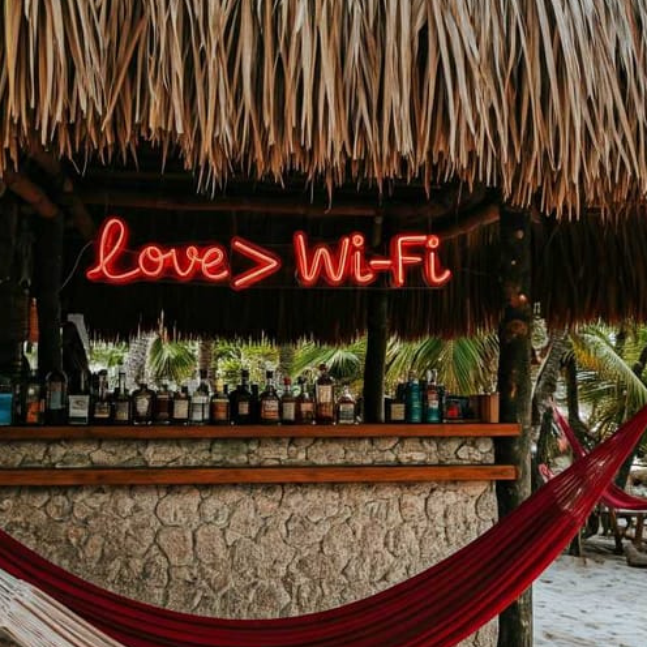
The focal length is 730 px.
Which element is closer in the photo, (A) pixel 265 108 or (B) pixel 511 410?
(A) pixel 265 108

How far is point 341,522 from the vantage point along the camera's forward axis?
2330mm

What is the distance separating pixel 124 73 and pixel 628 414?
5.39 m

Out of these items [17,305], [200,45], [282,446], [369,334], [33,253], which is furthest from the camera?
[369,334]

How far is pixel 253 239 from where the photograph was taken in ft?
12.3

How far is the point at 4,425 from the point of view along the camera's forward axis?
7.39 ft

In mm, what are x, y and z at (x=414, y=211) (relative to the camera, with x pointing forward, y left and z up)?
(3248, -402, 494)

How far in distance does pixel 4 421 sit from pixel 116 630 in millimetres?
932

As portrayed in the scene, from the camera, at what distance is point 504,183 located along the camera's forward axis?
6.16 ft

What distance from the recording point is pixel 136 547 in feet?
7.40

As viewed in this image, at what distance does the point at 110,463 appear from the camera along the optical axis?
7.44ft

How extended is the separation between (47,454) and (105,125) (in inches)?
44.9

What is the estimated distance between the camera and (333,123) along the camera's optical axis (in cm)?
161

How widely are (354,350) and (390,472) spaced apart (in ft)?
20.3

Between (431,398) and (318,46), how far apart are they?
1243 millimetres

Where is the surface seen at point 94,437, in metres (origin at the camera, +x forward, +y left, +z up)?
(2.25, 0.70, -0.35)

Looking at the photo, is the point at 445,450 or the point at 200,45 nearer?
the point at 200,45

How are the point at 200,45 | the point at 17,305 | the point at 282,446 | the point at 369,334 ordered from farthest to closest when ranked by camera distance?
the point at 369,334, the point at 17,305, the point at 282,446, the point at 200,45

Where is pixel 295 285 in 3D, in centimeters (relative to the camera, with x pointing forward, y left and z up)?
(294, 11, 15)

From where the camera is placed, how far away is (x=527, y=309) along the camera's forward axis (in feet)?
8.04

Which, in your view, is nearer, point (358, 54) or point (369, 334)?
point (358, 54)

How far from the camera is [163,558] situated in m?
2.26

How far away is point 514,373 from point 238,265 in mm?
1297
